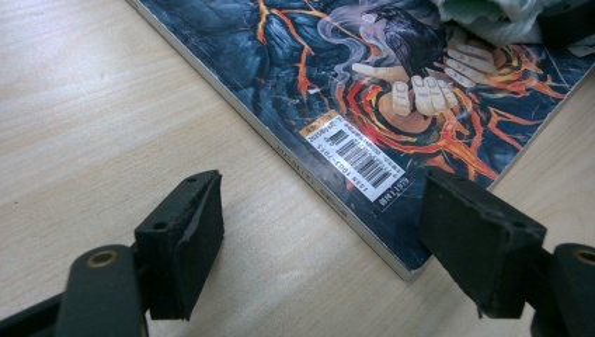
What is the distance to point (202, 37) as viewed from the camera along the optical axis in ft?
0.475

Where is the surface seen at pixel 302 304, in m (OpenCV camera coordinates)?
(0.001, 0.043, 0.096)

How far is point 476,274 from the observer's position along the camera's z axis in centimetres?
6.9

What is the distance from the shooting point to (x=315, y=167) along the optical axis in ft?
0.373

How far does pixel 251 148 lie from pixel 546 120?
0.136 m

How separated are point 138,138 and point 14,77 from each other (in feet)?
0.210

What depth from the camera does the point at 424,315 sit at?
98 millimetres

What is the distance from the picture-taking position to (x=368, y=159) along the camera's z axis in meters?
0.117

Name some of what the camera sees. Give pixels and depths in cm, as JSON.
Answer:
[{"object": "white barcode", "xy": [358, 164], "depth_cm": 11.6}]

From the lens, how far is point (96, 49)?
0.144m

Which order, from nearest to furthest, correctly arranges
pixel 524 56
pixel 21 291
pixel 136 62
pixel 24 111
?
pixel 21 291
pixel 24 111
pixel 136 62
pixel 524 56

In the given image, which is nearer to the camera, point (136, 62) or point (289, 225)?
point (289, 225)

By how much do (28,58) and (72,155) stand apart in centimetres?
6.2

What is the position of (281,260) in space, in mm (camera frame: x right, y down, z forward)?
(-5, 31, 102)

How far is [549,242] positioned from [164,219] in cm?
13.2

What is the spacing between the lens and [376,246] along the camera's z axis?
10.4cm

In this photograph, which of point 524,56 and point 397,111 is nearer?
point 397,111

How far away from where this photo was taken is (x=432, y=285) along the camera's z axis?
104 millimetres
